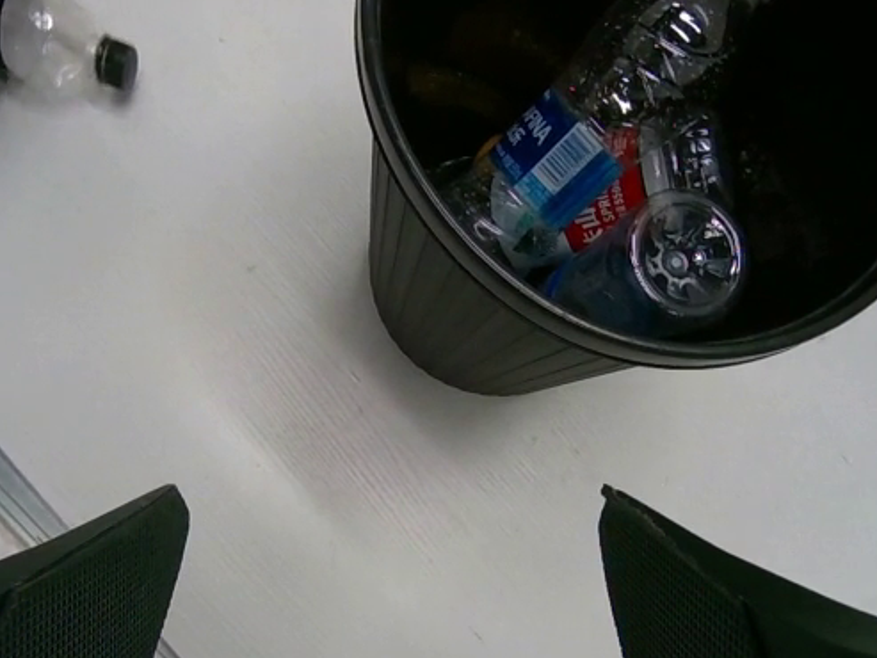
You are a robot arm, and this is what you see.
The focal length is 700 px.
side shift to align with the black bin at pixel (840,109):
7.6in right
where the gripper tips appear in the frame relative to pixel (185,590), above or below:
above
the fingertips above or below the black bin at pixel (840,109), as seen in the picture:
below
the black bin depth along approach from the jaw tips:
8.9in
